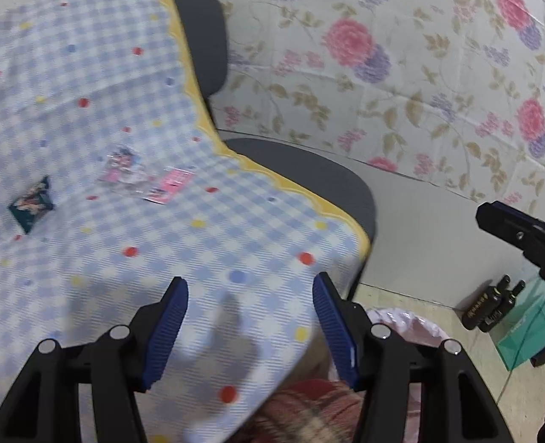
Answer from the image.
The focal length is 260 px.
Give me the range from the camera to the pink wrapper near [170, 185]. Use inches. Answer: approx. 13.7 inches
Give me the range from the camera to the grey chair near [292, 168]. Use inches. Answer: approx. 15.9 inches
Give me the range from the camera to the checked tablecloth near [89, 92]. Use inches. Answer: approx. 11.4 inches
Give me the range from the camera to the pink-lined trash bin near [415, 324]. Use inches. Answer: approx. 16.4 inches
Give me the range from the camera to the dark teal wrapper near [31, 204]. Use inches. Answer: approx. 9.6 inches
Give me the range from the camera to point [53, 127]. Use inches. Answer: approx. 10.5 inches
